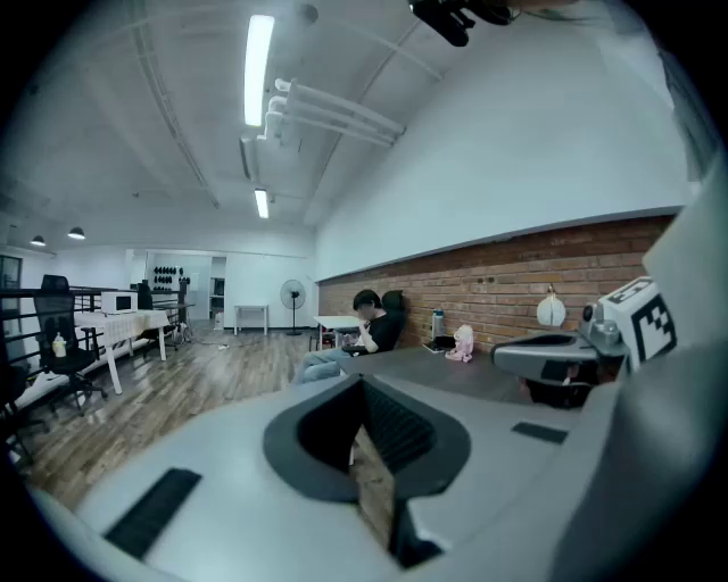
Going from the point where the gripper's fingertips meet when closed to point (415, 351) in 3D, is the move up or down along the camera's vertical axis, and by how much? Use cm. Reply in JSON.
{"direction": "down", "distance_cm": 31.2}

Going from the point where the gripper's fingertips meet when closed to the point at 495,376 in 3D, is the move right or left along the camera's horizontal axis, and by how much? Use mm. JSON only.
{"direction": "right", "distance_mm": 566}

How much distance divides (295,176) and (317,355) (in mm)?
2919

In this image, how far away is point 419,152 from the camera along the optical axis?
3.966 feet

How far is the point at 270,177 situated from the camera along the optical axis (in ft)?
7.18

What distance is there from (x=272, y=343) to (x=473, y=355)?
3.39m

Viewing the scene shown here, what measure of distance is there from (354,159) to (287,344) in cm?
347.1

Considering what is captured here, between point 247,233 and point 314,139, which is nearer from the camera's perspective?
point 314,139

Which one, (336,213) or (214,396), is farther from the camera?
(336,213)

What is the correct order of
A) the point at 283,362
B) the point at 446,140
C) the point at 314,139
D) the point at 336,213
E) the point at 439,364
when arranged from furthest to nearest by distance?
1. the point at 336,213
2. the point at 283,362
3. the point at 314,139
4. the point at 446,140
5. the point at 439,364

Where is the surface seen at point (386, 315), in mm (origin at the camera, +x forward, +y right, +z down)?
(1391, 200, 195)

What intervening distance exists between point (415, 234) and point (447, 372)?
1020 mm

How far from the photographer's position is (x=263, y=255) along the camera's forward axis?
3924mm

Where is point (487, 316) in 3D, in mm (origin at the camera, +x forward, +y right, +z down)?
(899, 760, 150)

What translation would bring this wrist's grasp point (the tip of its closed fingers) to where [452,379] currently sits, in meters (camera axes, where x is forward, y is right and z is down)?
(0.510, 0.367, 0.310)

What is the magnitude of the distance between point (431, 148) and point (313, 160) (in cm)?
197.7

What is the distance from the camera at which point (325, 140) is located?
6.154 ft

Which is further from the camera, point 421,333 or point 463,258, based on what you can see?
point 421,333

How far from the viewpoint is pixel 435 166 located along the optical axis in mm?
1075

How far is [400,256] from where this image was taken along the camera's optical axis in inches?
57.04

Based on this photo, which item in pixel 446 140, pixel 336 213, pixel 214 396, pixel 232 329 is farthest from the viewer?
pixel 232 329

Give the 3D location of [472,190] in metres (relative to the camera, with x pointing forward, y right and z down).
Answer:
(0.840, 0.667, -0.612)

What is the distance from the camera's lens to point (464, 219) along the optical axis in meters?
0.91

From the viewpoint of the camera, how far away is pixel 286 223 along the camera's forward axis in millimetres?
4181

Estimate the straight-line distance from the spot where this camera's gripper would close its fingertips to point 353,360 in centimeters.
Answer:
79.9

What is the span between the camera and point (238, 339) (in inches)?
121.09

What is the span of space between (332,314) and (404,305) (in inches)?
84.43
